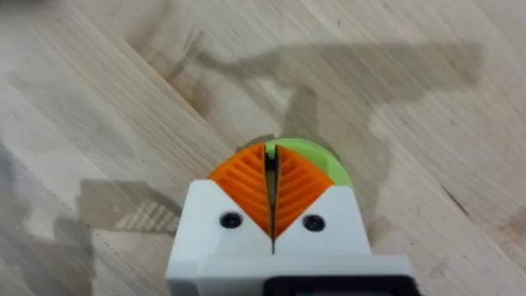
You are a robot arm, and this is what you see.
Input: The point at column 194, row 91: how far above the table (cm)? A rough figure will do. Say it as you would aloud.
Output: Zero centimetres
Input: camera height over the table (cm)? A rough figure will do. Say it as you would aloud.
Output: Twenty-two centimetres
